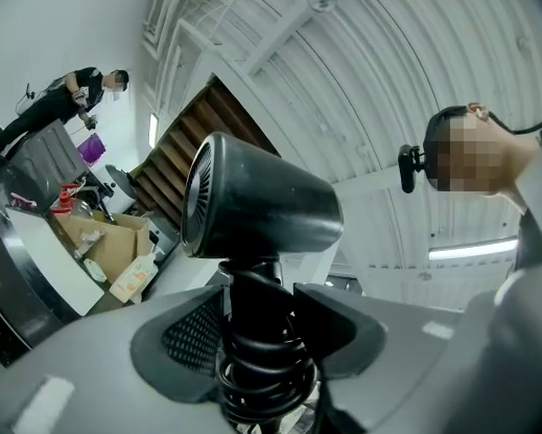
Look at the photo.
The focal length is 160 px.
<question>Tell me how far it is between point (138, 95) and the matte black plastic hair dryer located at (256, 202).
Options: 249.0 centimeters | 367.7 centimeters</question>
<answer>367.7 centimeters</answer>
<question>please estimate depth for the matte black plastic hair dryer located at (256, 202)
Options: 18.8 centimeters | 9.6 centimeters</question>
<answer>9.6 centimeters</answer>
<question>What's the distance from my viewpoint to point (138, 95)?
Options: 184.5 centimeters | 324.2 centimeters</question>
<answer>184.5 centimeters</answer>
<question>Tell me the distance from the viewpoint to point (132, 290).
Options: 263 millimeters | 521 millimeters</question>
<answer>521 millimeters</answer>
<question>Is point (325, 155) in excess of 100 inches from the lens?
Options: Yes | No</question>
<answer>No</answer>
